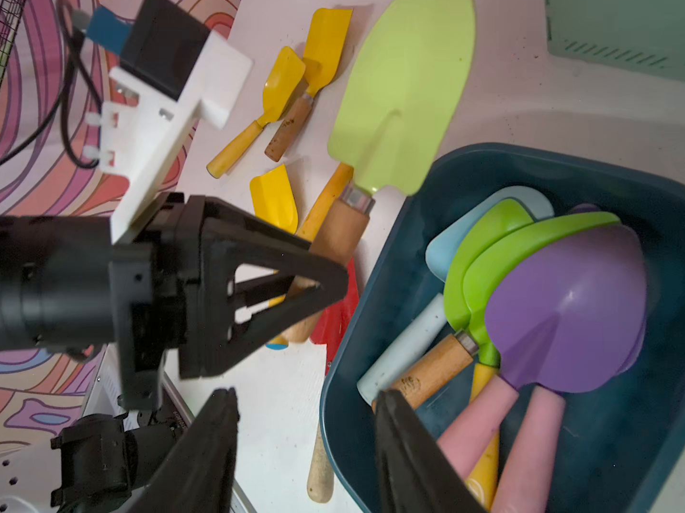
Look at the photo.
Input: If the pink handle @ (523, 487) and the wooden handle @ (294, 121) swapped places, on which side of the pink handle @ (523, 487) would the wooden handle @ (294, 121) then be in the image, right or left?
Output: right
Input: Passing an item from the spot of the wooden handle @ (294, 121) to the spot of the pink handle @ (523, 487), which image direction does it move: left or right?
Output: right
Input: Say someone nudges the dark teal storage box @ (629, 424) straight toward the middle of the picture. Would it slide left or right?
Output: left
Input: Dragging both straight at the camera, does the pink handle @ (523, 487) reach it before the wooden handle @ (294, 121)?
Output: yes
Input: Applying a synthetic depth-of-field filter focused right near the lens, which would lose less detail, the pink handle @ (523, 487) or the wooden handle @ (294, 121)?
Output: the pink handle
